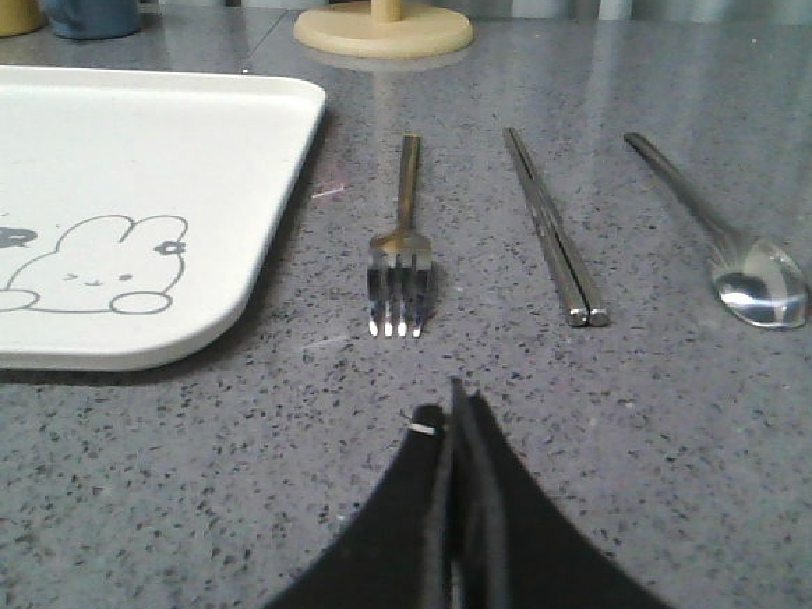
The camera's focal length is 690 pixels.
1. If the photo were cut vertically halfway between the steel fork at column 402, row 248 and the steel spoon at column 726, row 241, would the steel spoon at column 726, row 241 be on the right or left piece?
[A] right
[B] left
A
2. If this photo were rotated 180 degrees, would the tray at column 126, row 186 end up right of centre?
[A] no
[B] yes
B
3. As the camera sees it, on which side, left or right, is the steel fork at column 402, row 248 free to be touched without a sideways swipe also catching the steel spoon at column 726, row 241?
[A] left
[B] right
A
